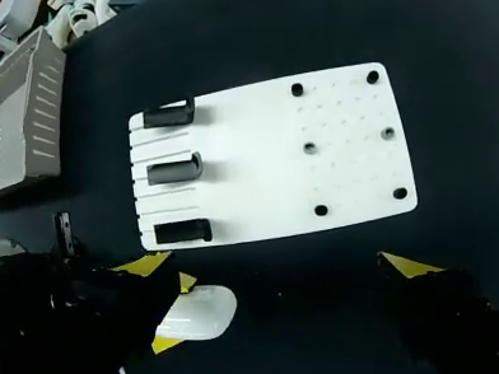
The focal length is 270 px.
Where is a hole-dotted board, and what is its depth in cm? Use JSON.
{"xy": [260, 188], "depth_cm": 26.0}
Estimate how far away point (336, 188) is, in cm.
25.3
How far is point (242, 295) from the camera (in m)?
0.257
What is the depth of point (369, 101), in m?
0.260
